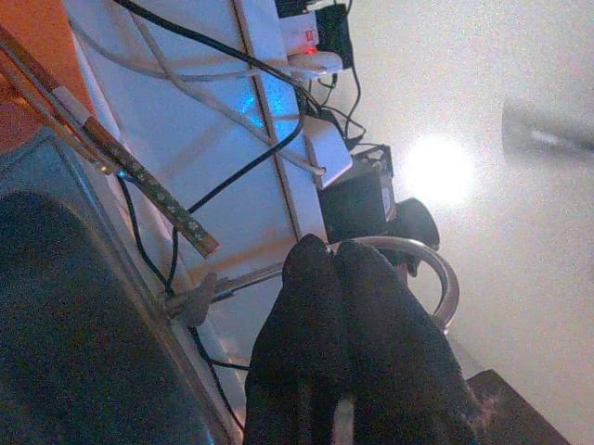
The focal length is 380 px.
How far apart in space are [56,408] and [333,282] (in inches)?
18.45

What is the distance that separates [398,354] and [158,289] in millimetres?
422

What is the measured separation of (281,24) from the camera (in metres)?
0.39

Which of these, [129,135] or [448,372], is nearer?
[448,372]

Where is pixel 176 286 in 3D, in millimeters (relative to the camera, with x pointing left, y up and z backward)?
(152, -82, -468)

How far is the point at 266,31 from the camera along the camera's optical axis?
14.68 inches

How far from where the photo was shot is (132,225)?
41.5 centimetres

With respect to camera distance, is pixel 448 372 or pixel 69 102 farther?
pixel 69 102

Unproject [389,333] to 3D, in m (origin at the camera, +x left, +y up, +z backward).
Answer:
(-0.016, -0.019, -0.064)

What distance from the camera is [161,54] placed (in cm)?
36.6

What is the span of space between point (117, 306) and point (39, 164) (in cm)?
17.6

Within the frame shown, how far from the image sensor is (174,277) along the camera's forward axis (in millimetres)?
463

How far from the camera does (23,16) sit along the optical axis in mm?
223

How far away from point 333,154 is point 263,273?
170 millimetres

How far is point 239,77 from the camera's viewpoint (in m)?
0.39

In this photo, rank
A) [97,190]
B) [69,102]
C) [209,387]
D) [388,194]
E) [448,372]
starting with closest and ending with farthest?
[448,372]
[69,102]
[97,190]
[209,387]
[388,194]

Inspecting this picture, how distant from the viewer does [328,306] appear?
6.8 centimetres

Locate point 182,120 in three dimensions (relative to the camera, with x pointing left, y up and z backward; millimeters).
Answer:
(125, 110, -403)

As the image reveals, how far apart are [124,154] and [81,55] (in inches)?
10.71

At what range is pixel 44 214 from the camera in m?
0.29

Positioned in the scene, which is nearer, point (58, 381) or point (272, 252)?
point (58, 381)

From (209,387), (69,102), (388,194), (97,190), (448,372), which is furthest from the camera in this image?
(388,194)

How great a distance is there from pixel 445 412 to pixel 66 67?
276 mm
